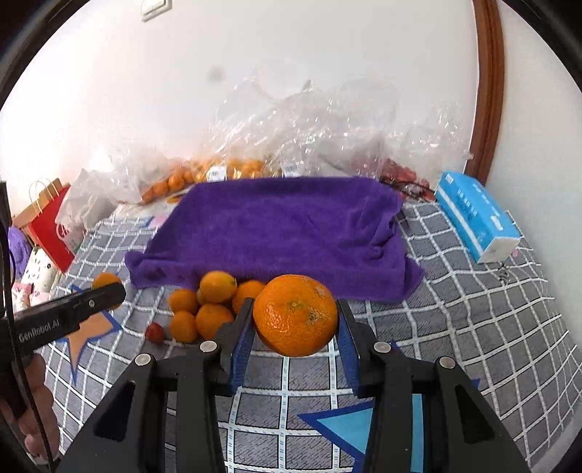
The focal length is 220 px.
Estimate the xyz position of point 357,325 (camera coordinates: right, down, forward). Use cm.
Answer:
(2.6, 3.3, 8.9)

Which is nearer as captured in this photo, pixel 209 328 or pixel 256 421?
pixel 256 421

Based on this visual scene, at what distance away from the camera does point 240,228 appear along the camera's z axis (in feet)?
1.080

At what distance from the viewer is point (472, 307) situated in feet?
0.630

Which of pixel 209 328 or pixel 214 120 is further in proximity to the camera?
pixel 214 120

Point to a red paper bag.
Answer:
(47, 226)

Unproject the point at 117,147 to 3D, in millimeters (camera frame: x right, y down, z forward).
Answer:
(-351, -197, 304)

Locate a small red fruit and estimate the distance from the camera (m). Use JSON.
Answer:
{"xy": [155, 331], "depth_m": 0.195}

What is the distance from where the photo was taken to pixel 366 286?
0.218 meters

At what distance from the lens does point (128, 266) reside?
240 millimetres

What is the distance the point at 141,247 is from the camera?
0.319 metres

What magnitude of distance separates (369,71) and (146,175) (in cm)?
51.6

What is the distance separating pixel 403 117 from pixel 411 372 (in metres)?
0.530

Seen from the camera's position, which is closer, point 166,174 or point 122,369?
point 122,369

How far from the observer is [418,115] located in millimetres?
399

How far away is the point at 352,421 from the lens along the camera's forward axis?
0.139 meters

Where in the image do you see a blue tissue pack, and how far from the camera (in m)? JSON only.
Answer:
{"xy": [477, 218], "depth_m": 0.234}

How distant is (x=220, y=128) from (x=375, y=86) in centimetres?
30.7

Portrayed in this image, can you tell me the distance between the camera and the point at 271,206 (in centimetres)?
36.2

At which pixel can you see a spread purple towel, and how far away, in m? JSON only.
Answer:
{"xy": [280, 229], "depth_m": 0.321}

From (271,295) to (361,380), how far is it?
0.055 meters
